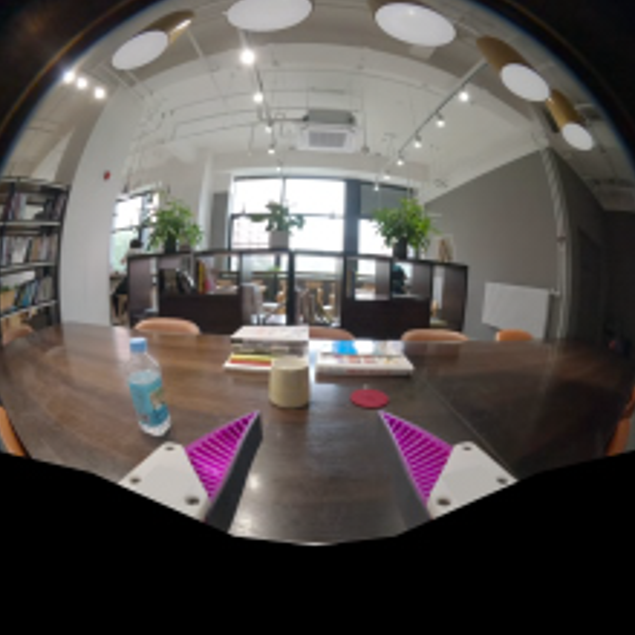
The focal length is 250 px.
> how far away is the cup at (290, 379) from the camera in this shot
48.9 cm.
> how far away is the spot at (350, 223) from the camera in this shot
615.1 cm.
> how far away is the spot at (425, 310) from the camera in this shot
190.8 cm.
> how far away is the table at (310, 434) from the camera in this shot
41.0 cm.
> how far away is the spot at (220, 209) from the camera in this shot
582.3 cm.
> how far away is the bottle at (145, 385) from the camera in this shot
32.2 cm.
